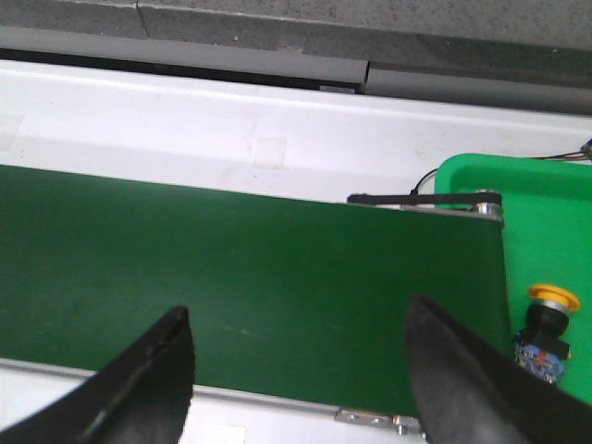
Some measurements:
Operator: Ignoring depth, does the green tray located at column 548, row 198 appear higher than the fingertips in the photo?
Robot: yes
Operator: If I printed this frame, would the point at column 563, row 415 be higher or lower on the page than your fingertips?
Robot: lower
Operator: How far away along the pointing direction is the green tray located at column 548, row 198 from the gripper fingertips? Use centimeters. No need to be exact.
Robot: 30 cm
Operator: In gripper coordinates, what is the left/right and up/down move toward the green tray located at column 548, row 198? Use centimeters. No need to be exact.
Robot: 23 cm right, 7 cm down
